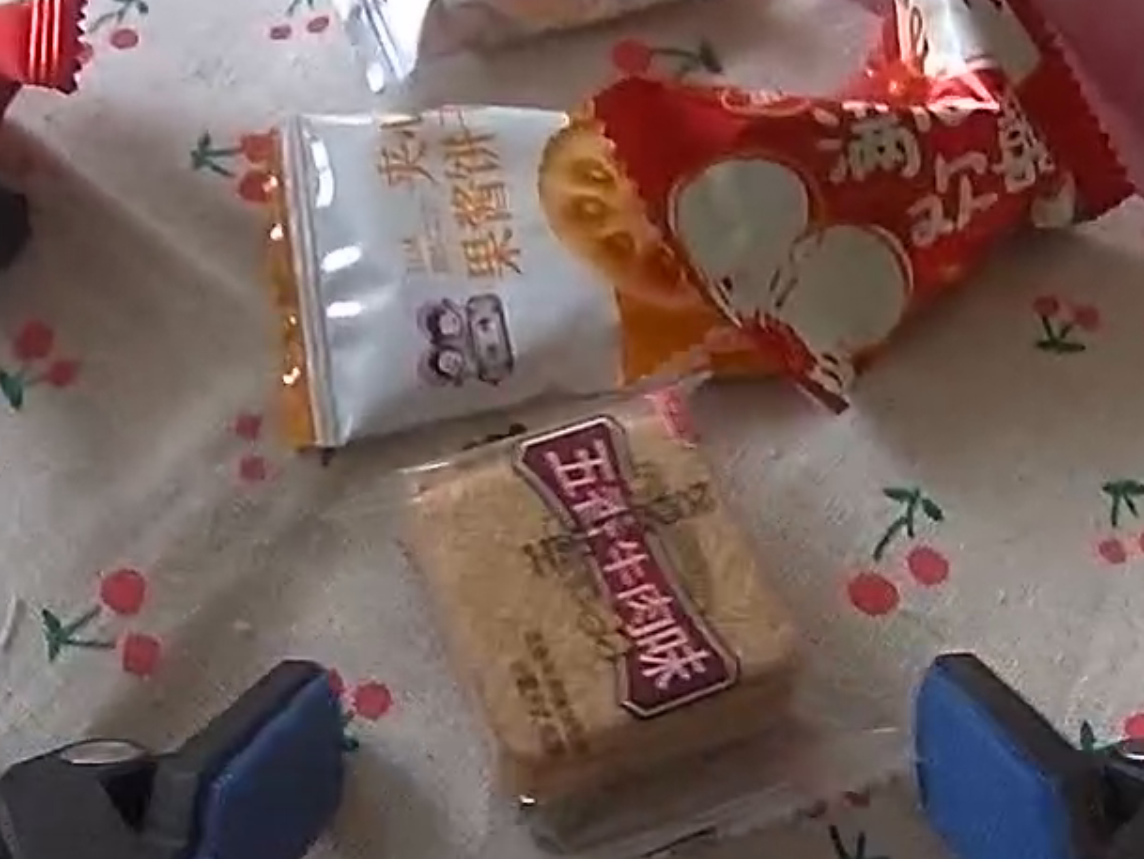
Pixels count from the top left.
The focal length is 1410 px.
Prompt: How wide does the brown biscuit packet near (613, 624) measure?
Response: 4 cm

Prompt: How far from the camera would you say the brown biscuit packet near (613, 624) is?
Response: 15 cm

